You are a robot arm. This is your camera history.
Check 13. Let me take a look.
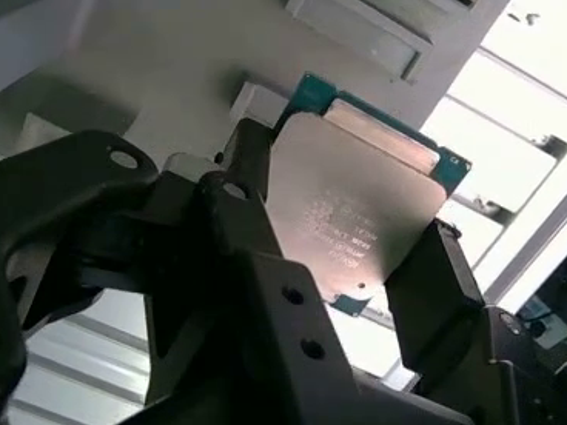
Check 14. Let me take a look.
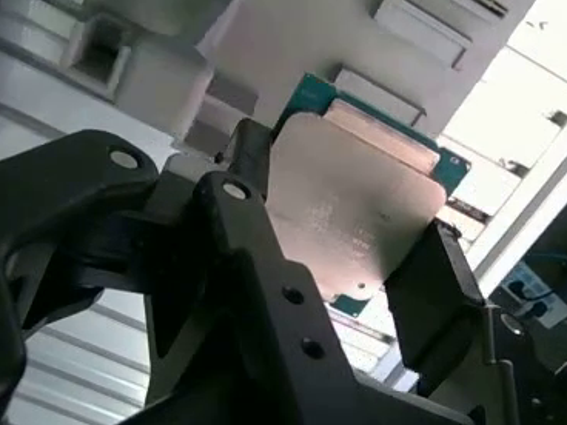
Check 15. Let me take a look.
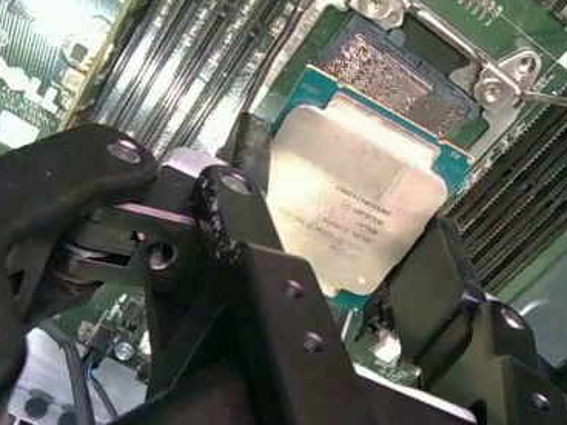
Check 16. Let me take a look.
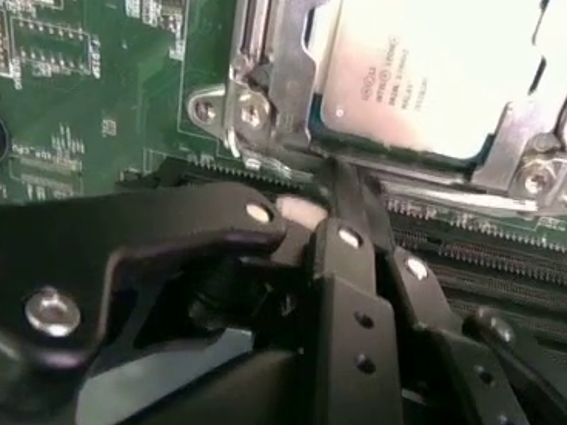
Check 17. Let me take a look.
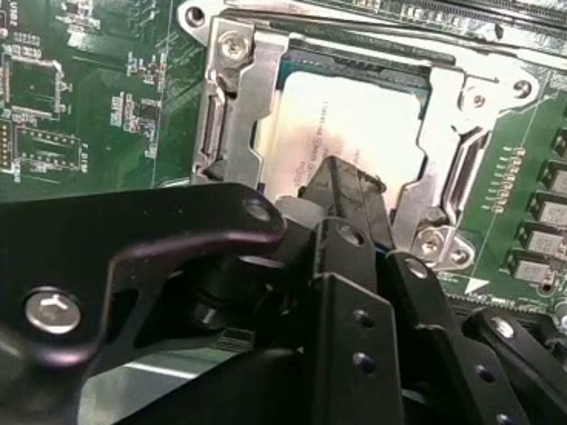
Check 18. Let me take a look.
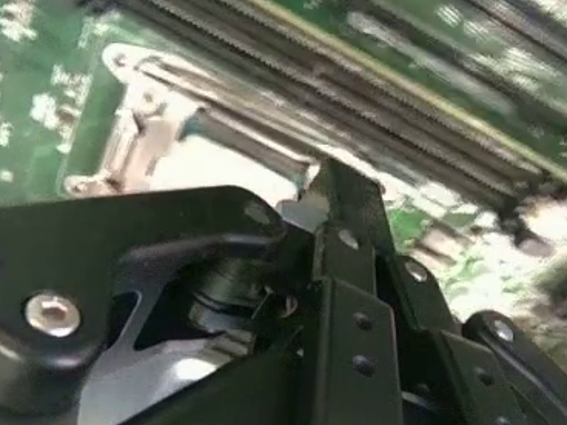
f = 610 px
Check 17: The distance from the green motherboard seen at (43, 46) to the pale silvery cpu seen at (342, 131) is 9.1 centimeters.
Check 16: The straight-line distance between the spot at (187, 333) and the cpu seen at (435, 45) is 7.9 centimeters.
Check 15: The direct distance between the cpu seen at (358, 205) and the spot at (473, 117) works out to 7.4 centimeters.
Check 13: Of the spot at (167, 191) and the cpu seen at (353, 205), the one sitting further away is the cpu seen at (353, 205).
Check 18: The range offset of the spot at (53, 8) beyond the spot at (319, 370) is 10.6 centimeters.
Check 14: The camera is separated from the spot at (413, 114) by 35.5 centimeters.
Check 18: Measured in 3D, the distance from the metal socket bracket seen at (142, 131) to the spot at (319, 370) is 13.8 centimeters.
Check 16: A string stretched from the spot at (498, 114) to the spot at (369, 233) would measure 4.1 centimeters.
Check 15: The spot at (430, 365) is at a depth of 12.3 centimeters.
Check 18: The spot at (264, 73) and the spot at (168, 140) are 3.9 centimeters apart.
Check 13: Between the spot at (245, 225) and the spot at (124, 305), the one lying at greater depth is the spot at (124, 305).
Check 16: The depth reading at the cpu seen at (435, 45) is 13.0 centimeters.
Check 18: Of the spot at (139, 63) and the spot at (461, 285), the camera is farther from the spot at (461, 285).
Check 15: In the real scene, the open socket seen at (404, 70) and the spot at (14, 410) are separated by 23.6 centimeters, point to point.
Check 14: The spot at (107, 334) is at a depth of 46.7 centimeters.
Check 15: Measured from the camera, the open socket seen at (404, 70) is 19.0 centimeters away.
